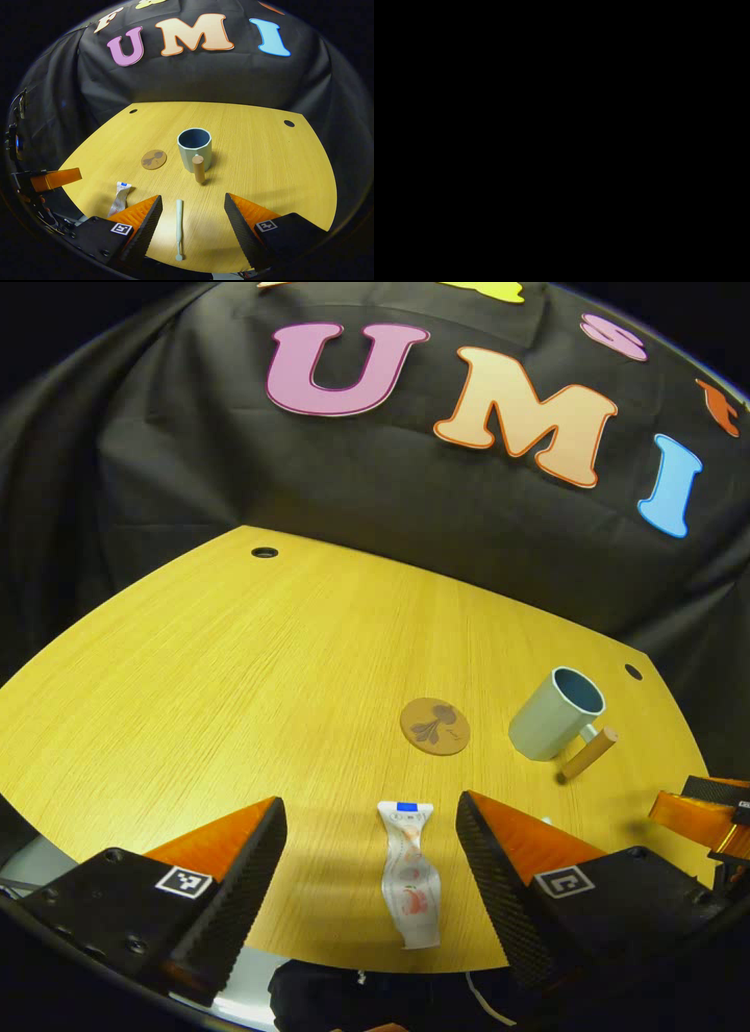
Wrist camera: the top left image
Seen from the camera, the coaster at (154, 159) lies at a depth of 0.367 meters.
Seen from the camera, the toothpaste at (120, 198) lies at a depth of 0.238 meters.
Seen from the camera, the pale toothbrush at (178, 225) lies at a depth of 0.195 meters.
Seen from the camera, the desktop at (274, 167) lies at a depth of 0.265 meters.
